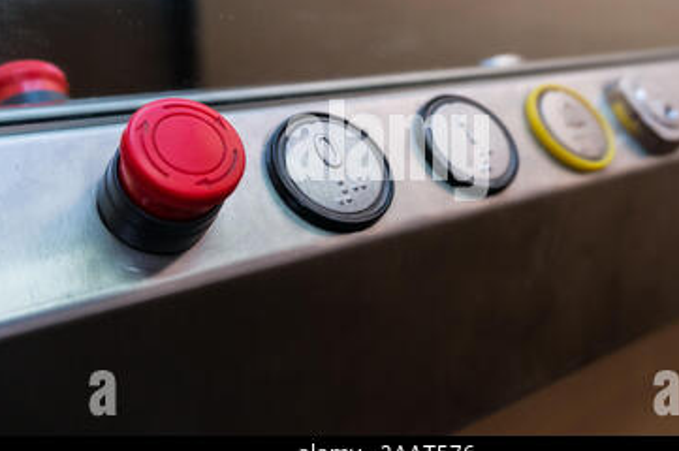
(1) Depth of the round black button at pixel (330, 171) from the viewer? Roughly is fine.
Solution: 9 inches.
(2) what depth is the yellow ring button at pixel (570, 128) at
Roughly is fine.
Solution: 12 inches.
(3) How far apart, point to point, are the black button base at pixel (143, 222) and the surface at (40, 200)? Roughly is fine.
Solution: 1 inch.
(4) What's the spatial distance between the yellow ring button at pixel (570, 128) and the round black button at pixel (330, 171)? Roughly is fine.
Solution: 4 inches.
